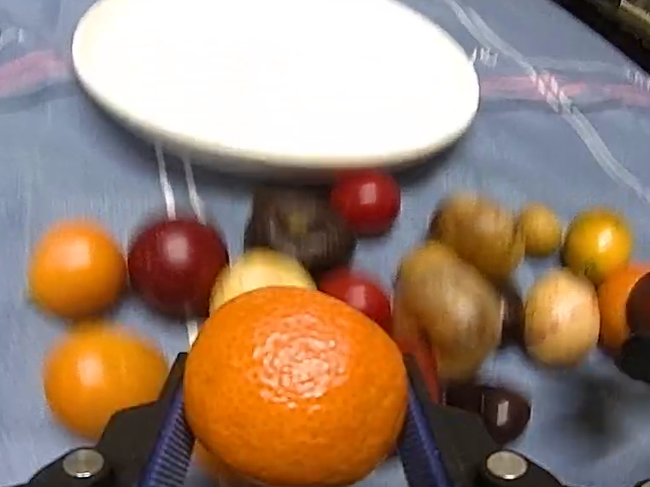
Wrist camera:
Width of the orange at (295, 388) please. No need to be exact.
41 mm
Which of the white plate and the orange at (295, 388) is the camera farther from?
the white plate
